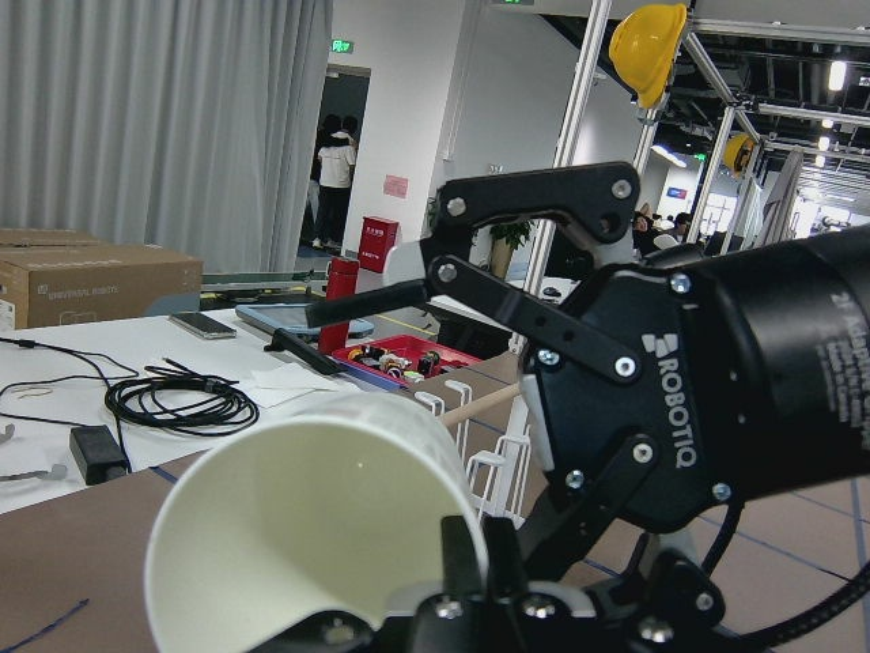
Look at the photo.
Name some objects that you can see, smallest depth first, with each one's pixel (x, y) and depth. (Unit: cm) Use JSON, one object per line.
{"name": "black power adapter", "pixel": [98, 456], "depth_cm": 78.4}
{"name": "coiled black cable", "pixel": [150, 402], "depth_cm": 101.4}
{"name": "smartphone", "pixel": [199, 324], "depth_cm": 142.9}
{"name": "red plastic bin", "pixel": [409, 347], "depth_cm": 154.0}

